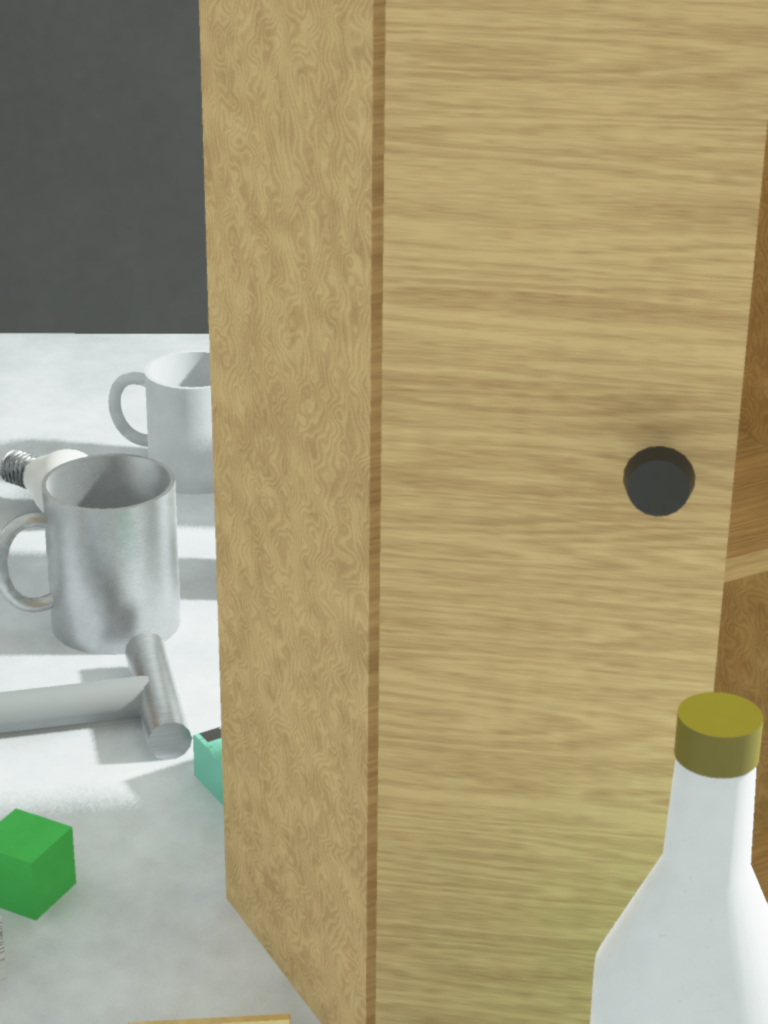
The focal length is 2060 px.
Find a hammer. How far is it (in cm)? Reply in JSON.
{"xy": [111, 701], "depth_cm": 126.2}
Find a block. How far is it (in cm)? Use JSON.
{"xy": [34, 863], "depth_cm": 108.5}
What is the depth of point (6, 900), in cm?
110.3
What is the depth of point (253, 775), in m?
1.04
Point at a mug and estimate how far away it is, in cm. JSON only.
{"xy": [174, 416], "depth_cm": 153.8}
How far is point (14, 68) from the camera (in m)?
1.75
